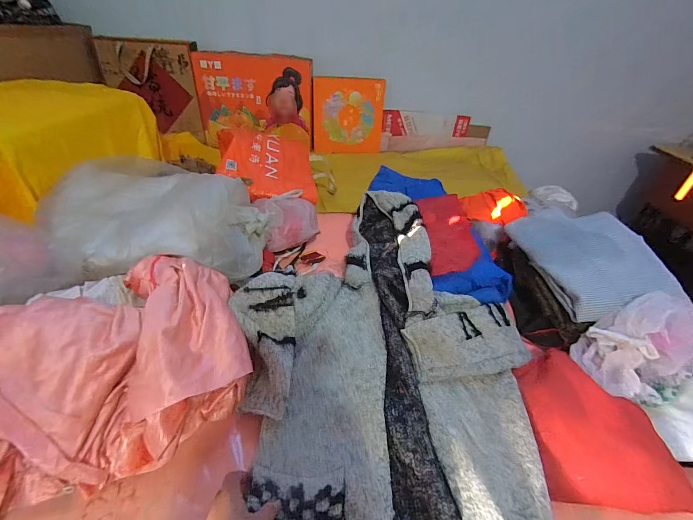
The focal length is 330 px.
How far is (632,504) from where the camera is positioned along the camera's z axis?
427mm

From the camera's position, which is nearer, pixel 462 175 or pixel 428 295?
pixel 428 295

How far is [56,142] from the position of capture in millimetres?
720

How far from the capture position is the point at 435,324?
0.59 meters

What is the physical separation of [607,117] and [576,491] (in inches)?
75.93

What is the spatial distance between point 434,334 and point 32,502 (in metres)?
0.59

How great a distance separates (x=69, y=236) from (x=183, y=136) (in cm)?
82.9

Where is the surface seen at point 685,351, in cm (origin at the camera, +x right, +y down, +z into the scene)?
(56.0, 15.0, 54.1)

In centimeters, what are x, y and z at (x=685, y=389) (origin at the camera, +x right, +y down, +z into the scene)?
(55.6, 21.3, 53.7)

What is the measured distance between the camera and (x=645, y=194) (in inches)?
61.38

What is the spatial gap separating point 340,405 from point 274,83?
120.8 centimetres

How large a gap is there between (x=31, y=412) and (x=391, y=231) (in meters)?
0.69

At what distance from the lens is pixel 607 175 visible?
1.76 m

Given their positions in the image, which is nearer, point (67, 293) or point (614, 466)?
point (614, 466)

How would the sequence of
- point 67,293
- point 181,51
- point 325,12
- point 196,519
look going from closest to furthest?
point 196,519 → point 67,293 → point 181,51 → point 325,12

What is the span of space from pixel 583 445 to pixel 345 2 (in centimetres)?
179.5

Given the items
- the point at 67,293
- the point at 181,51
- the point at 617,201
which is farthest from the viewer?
the point at 617,201

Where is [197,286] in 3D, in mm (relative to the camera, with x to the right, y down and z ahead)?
(-252, 45, 556)

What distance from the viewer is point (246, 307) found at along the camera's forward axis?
0.60 metres

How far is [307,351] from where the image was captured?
58.3cm

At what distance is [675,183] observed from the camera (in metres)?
1.40

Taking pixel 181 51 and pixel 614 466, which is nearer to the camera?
pixel 614 466

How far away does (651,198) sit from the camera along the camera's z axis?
1528mm
